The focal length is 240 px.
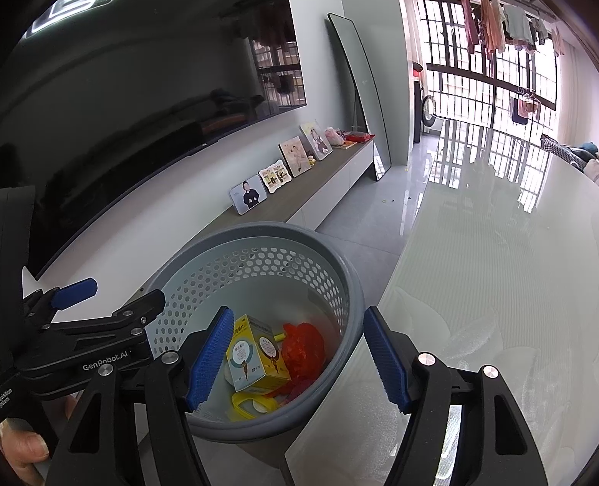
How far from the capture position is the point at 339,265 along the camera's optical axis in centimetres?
22.0

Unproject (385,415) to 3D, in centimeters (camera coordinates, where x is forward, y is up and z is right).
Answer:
(10.2, -9.8, 5.0)

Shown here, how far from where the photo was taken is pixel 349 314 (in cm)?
17.7

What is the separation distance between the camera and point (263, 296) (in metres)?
0.36

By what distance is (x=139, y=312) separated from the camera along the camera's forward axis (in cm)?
11.4

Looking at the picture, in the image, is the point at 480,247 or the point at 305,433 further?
the point at 480,247

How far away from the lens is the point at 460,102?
8.171 ft

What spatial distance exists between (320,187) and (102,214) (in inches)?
35.07

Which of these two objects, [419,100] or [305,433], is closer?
[305,433]

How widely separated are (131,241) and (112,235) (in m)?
0.08

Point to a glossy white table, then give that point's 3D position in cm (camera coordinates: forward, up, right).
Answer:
(489,283), at (15.4, -3.2, 16.7)

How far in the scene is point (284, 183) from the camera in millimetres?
1117

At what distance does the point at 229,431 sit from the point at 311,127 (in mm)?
1430

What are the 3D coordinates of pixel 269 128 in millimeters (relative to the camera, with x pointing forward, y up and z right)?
(1088, 582, -151)

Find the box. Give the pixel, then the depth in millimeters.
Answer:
(255, 353), 303 millimeters

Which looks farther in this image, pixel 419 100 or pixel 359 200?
pixel 419 100

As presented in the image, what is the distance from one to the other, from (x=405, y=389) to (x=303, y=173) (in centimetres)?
121.4

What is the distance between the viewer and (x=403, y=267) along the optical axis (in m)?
0.18

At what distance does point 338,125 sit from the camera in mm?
1700
